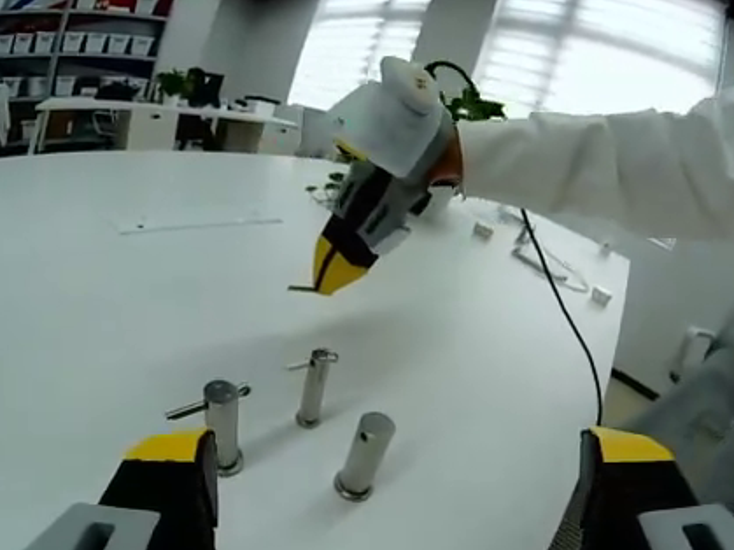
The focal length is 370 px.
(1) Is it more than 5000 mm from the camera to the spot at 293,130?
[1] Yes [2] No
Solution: [2] No
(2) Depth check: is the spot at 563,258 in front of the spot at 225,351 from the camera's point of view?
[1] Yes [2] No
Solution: [2] No
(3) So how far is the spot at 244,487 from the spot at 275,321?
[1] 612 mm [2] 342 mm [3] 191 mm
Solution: [3] 191 mm
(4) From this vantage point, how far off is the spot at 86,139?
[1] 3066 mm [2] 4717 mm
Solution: [1] 3066 mm
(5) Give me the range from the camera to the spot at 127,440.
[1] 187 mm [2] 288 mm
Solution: [1] 187 mm
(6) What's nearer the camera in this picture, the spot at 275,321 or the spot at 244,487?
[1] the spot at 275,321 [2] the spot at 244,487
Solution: [2] the spot at 244,487
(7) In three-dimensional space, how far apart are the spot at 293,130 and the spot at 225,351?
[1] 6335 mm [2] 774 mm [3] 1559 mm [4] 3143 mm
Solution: [4] 3143 mm
